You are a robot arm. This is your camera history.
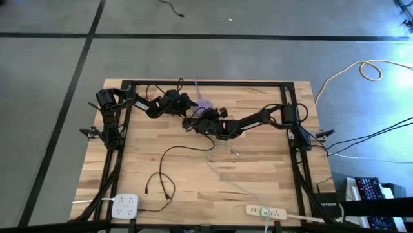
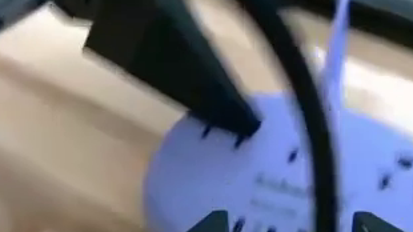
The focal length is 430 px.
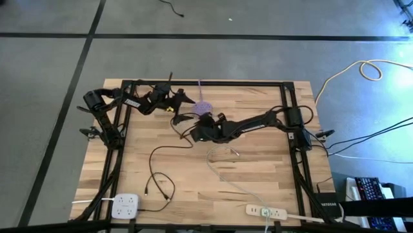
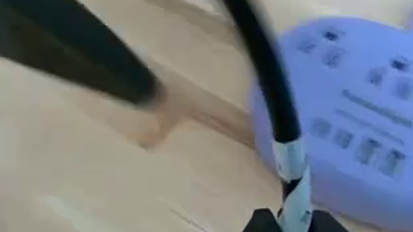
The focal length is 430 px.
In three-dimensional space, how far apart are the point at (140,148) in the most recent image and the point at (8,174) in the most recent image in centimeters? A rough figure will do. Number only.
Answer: 6
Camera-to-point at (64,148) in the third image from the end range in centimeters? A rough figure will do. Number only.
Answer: 19
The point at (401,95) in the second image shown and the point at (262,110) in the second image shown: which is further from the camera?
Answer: point at (401,95) in the second image shown
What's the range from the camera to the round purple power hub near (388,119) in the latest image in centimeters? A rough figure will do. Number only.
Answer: 17
